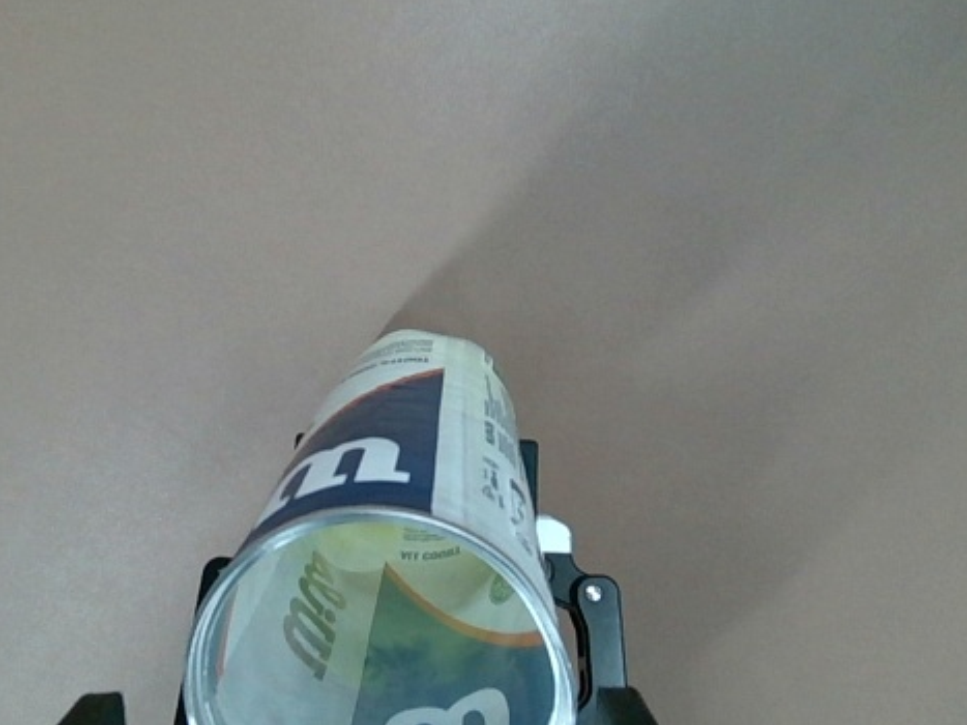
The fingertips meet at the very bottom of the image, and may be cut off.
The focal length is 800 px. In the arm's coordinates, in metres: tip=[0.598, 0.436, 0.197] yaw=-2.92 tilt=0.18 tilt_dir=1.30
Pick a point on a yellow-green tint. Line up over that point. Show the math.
Yellow-green tint: pixel (338, 597)
Going straight down, the gripper lands at: (362, 705)
Offset right in the picture ≈ -0.007 m
Offset up in the picture ≈ 0.015 m
Picture right, in the arm's axes = (cos(yaw), sin(yaw)) = (cos(-2.92), sin(-2.92)) = (-0.976, -0.220)
Picture up, in the arm's axes = (-sin(yaw), cos(yaw)) = (0.220, -0.976)
Move = offset right × picture right + offset up × picture up = -0.007 × (-0.976, -0.220) + 0.015 × (0.220, -0.976) = (0.010, -0.013) m
Goal = tip + move = (0.598, 0.436) + (0.010, -0.013) = (0.608, 0.423) m
Length of the move = √(0.010² + (-0.013)²) = 0.016 m
Lined up to begin with (within 0.02 m)? 0.016 < 0.02, so yes
